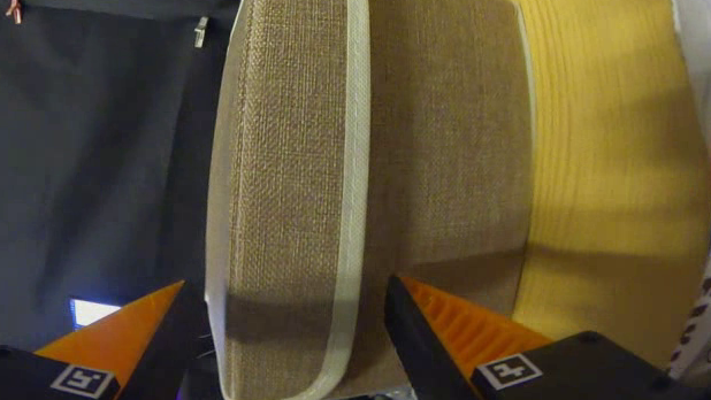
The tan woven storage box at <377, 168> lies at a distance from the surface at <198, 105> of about 99.8 centimeters.
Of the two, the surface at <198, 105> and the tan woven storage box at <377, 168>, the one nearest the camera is the tan woven storage box at <377, 168>.
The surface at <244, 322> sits 13.2 centimeters from the camera.
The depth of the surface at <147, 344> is 9.3 centimeters.
